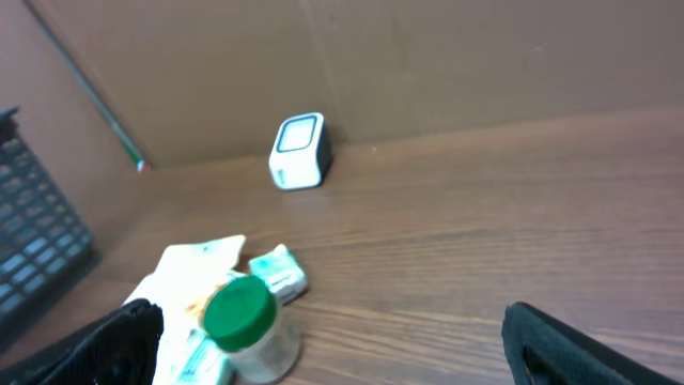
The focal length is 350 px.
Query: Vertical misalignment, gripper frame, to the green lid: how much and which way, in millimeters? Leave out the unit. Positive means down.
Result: 151
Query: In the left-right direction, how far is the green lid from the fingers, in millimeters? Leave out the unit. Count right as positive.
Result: -86
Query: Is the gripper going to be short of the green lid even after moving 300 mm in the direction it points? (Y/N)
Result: N
